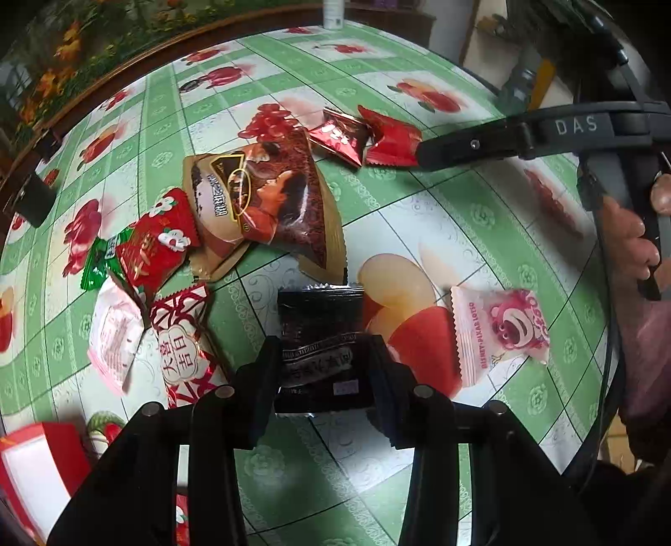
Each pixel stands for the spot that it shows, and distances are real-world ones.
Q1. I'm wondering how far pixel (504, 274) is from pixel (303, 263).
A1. Around 0.134 m.

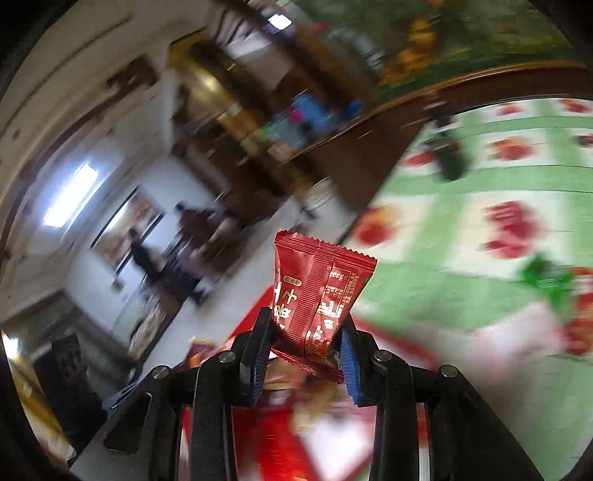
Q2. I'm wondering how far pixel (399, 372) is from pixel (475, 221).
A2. Around 0.238 m.

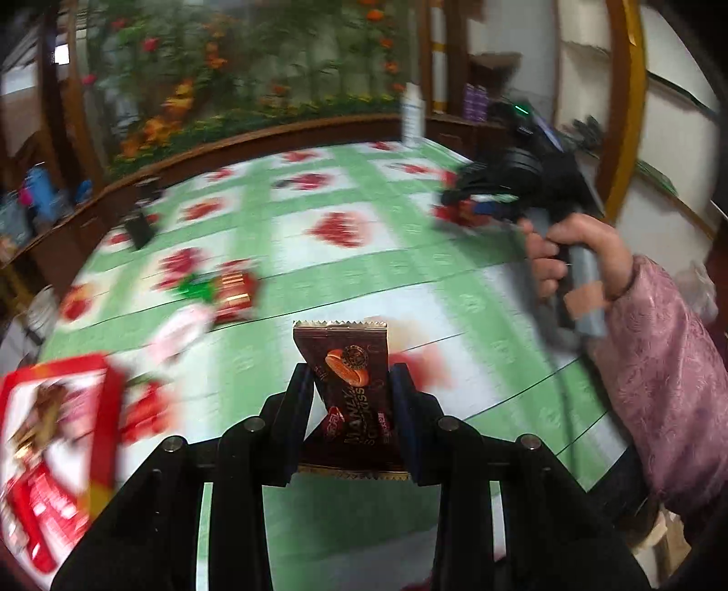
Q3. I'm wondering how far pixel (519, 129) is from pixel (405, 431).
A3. Around 0.252 m.

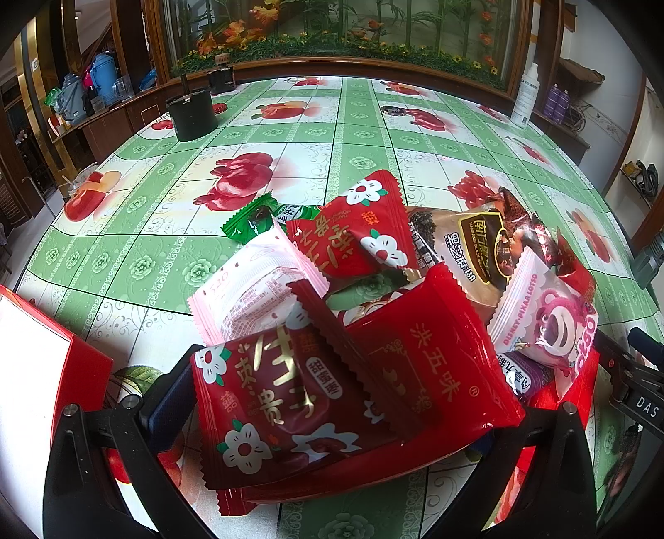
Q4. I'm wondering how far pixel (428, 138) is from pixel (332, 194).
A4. Around 0.173 m.

